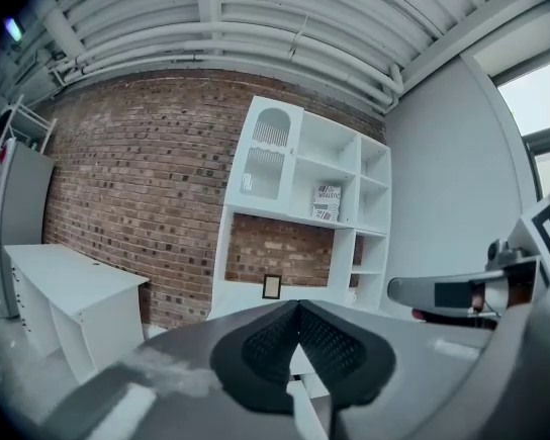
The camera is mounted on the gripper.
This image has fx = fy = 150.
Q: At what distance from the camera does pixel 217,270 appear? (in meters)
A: About 0.668 meters
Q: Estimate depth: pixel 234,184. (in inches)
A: About 27.0 inches
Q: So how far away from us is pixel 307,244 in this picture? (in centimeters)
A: About 104.1 centimeters
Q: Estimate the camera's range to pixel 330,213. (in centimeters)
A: About 90.3 centimeters
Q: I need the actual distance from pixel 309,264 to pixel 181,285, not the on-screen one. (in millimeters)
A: About 888 millimeters
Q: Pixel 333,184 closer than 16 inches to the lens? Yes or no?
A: No
